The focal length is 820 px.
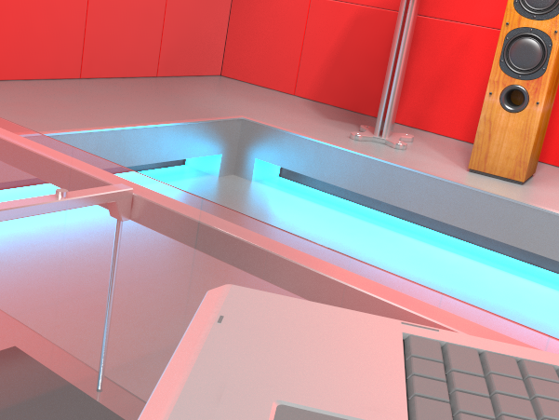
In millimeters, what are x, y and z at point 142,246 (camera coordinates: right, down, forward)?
(-95, 25, 570)

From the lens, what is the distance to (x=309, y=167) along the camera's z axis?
3273mm

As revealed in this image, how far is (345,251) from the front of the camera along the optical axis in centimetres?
279

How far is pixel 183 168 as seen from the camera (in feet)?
11.4

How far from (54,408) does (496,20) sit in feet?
11.4

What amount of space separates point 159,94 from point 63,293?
10.6 feet

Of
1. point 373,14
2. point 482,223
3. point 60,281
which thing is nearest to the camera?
point 60,281

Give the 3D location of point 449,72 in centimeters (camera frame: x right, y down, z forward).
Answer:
(75, -61, 372)

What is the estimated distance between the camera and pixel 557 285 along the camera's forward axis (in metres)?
2.84

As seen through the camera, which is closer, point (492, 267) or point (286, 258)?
point (286, 258)

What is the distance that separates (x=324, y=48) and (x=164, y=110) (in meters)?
1.10

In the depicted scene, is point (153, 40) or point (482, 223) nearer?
point (482, 223)

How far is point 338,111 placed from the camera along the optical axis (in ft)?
13.1

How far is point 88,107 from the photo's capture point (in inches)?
123

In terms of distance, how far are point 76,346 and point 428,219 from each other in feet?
9.47

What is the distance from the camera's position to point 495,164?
3082mm

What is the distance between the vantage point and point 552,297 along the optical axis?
2715 mm

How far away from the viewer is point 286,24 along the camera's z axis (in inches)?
165

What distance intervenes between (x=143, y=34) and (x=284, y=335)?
12.1 feet

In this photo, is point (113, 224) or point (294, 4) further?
point (294, 4)

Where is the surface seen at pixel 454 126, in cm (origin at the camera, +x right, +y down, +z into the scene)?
(78, -37, 374)

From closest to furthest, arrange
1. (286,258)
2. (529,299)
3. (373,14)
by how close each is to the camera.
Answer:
(286,258), (529,299), (373,14)

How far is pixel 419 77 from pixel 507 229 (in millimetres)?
1184
